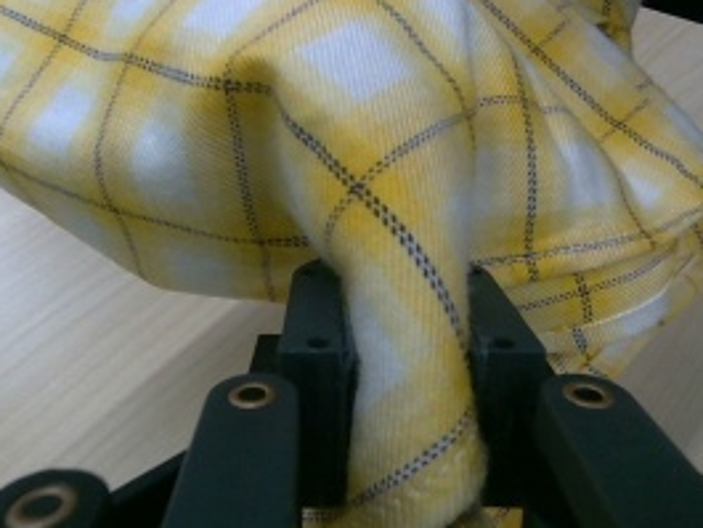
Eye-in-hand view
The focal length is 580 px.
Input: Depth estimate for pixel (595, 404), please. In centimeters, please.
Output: 6.9 centimetres
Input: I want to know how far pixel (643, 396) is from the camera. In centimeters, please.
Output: 21.7 centimetres
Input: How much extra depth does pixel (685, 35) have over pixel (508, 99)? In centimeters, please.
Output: 27.8 centimetres
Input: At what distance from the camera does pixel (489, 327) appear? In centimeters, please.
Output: 8.2 centimetres
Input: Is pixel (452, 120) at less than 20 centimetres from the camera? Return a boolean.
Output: True
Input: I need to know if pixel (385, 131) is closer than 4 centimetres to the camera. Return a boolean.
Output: False
